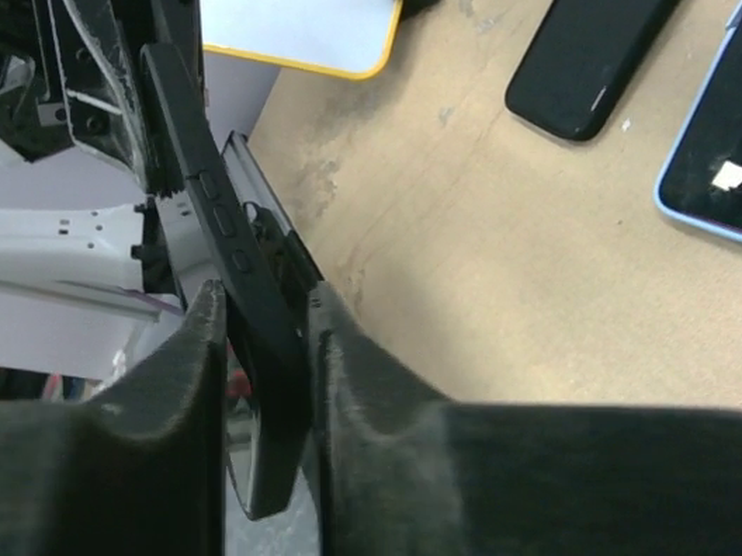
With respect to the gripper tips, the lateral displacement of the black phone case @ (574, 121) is 16.7 cm to the right.
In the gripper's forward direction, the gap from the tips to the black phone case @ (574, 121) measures 17.9 cm.
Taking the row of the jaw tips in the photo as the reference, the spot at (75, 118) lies above it.
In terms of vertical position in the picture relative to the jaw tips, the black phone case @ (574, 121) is further up.
